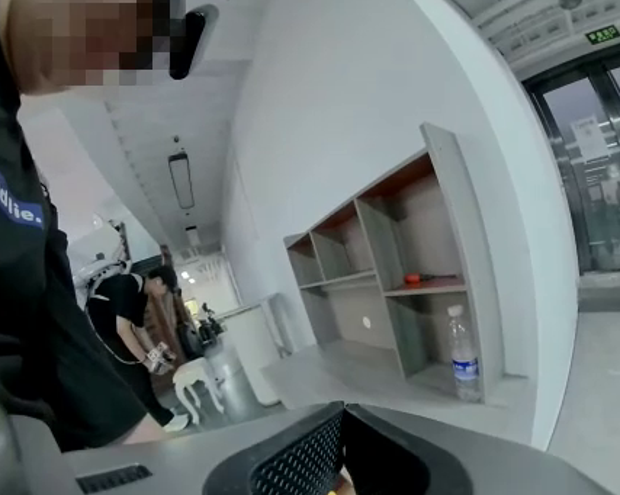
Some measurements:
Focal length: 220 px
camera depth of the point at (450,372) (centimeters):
47.2
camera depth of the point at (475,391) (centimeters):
33.0
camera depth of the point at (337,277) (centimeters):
83.8
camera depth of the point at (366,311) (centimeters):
85.6
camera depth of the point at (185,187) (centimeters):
254.6
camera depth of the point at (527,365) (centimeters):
31.7
